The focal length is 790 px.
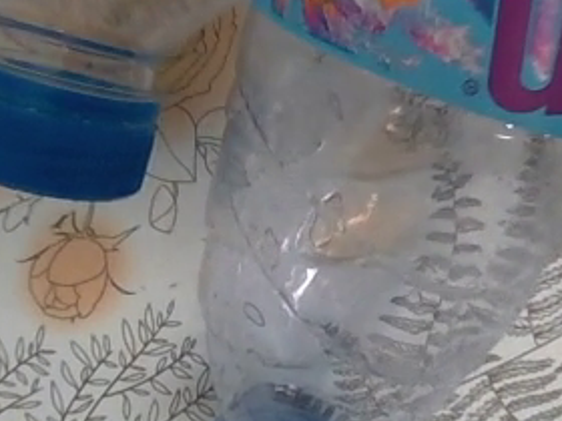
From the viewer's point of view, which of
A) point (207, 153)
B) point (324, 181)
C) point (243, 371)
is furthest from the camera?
point (207, 153)

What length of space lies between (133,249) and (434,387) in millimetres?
75

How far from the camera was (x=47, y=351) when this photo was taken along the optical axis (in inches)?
7.12

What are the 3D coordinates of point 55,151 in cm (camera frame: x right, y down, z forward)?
(-3.4, -0.9, 12.8)

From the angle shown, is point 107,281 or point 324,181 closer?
point 324,181

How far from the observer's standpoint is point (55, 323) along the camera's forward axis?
0.179 m

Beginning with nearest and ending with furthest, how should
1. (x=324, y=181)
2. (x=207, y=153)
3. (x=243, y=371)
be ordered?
(x=324, y=181), (x=243, y=371), (x=207, y=153)

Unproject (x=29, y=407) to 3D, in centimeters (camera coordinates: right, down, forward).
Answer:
(-5.4, 4.3, 18.4)

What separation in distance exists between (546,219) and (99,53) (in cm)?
7.4

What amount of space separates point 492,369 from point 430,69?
0.099m

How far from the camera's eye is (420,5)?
0.097m

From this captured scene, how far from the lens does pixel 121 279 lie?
0.177m

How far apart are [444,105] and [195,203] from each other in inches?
3.24

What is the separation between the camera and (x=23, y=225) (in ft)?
0.575

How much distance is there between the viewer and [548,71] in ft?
0.321

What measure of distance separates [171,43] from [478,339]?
0.070m

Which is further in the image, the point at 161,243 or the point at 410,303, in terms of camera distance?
the point at 161,243

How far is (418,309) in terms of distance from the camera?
0.119 m

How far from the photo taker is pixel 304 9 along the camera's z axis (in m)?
0.108

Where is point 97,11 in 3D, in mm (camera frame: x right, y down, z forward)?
(-27, -30, 123)

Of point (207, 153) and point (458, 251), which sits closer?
point (458, 251)

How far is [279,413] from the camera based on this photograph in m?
0.137
